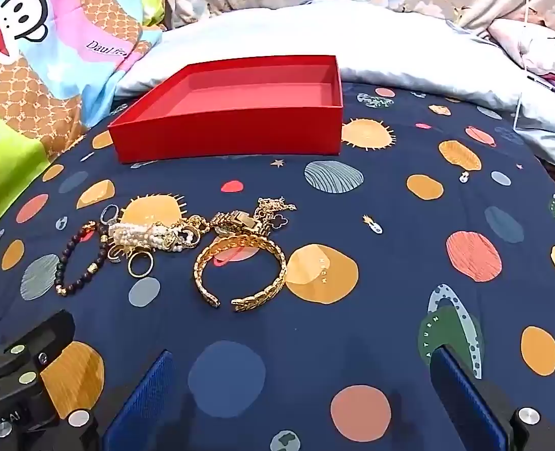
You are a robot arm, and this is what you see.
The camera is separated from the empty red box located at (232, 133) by 28.4 cm.
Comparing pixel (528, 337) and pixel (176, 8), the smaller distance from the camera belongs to pixel (528, 337).
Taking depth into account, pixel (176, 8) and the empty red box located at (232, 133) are 113.1 cm apart.
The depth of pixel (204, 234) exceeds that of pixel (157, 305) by 4.4 cm.
